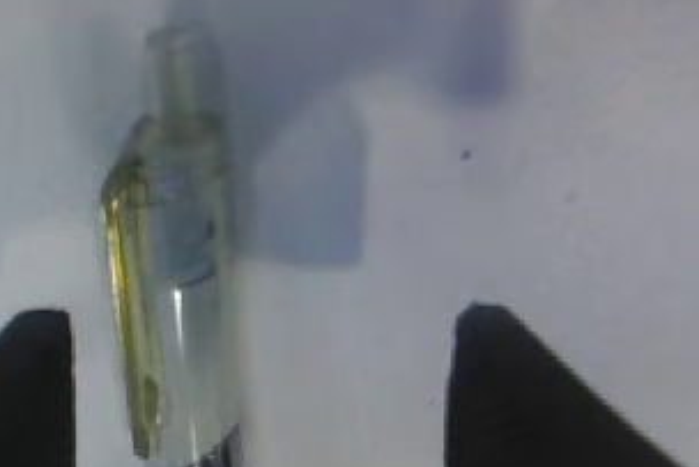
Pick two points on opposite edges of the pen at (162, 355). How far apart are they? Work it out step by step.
Actual span ≈ 1.5 cm
Opposite edges: (118, 358), (238, 351)
Apparent span = √((238 − 118)² + (358 − 351)²) = 120 px
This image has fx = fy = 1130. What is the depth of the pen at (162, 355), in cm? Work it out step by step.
Distance = focal length × actual span / apparent span = 1130 × 1.5 / 120 = 14.1 cm
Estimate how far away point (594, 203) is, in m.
0.142
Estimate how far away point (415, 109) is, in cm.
13.8
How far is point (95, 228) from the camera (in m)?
0.143
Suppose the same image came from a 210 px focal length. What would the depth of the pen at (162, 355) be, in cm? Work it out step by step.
Distance = focal length × actual span / apparent span = 210 × 1.5 / 120 = 2.6 cm
